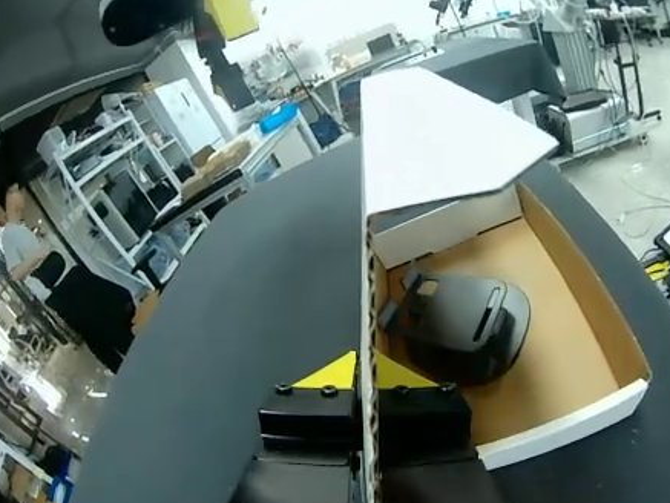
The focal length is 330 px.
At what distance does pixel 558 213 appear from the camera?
23.9 cm

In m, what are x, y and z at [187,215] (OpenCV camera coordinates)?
(-0.756, -0.178, 1.528)

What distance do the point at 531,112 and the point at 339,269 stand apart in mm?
1234

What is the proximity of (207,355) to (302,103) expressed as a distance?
4174 mm

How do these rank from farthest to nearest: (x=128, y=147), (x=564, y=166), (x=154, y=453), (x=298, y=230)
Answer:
(x=128, y=147) > (x=564, y=166) > (x=298, y=230) > (x=154, y=453)

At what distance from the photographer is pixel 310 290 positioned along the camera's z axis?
35.3cm

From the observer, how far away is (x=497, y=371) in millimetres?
172

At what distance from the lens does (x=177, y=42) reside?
338.0 cm

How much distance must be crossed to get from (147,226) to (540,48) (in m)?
3.256

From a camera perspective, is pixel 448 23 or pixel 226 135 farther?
pixel 226 135

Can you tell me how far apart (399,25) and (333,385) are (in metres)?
4.632

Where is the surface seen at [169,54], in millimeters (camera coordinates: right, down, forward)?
(-2388, -2700, 3468)

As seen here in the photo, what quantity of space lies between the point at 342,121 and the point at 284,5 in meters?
1.980

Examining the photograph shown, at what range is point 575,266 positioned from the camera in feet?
0.549

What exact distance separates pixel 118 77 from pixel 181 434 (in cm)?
450.7

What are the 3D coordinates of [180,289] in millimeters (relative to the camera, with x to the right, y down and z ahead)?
(-299, 73, 571)

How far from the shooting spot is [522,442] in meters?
0.118

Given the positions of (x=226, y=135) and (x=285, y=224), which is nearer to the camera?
(x=285, y=224)

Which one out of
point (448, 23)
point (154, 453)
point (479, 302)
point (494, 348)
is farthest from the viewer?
point (448, 23)

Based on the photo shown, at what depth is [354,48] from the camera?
3758mm

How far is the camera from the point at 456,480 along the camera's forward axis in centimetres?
5.3

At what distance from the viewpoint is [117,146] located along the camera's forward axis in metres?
2.603
